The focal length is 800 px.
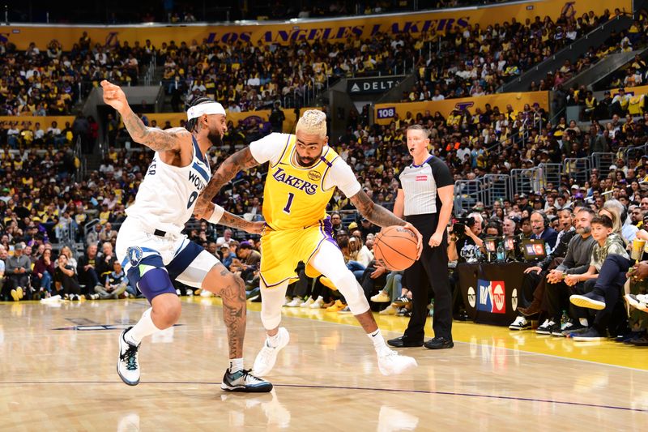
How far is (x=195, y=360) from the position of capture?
723 centimetres

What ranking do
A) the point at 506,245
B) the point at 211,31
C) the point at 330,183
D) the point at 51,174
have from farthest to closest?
the point at 211,31 > the point at 51,174 > the point at 506,245 > the point at 330,183

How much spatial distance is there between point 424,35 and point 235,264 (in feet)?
57.7

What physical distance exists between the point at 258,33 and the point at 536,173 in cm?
1872

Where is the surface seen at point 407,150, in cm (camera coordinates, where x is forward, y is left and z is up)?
(2395, -249, 197)

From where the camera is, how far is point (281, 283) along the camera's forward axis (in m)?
5.92

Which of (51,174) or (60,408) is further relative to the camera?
(51,174)

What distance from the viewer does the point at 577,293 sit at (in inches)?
344

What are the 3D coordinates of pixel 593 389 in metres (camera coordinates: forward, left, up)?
(5.44, -1.84, -1.18)

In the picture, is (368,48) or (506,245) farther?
(368,48)

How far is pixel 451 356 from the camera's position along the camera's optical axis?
726cm

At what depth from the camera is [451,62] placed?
28.8 m

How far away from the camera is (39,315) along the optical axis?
13023 mm

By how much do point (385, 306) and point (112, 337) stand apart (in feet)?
16.2

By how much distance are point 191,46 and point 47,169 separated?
388 inches

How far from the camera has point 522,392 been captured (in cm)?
533

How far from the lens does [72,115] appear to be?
101 feet

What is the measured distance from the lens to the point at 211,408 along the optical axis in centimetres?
494

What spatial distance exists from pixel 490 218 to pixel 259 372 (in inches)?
353

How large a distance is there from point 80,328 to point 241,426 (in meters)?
6.76

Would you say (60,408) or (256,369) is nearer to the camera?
(60,408)

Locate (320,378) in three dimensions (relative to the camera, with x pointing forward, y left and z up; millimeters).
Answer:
(6094, 28, -1244)

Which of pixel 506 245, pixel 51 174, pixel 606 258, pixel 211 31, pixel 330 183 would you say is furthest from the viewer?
pixel 211 31
